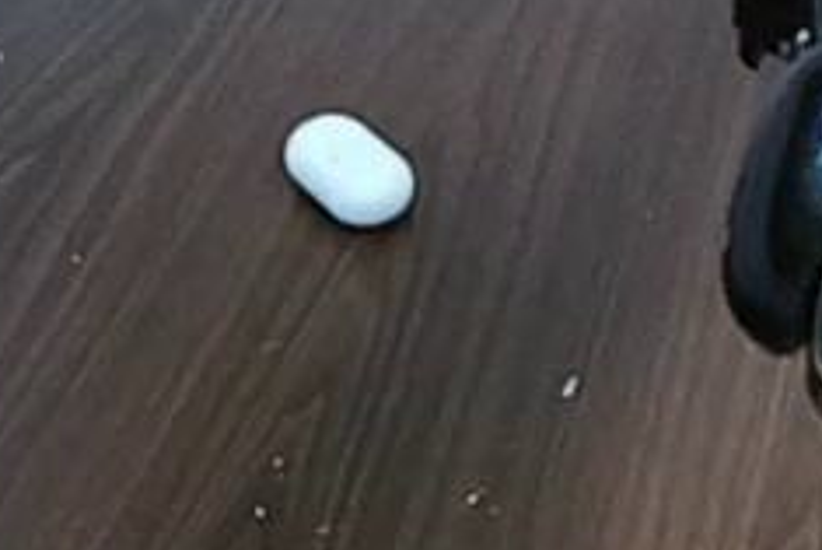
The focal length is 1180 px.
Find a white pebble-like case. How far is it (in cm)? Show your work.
Position in the image: (341, 159)
Endpoints: (317, 202), (381, 137)
Size in the image = sqrt((381 - 317)^2 + (202 - 137)^2) = 91 px
Physical size: about 4.0 cm
Distance from the camera = focal length * physical size / size in the image = 1180 * 4.0 / 91 = 51.9 cm
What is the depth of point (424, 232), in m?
0.500
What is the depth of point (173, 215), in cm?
52.6
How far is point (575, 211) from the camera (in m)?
0.497
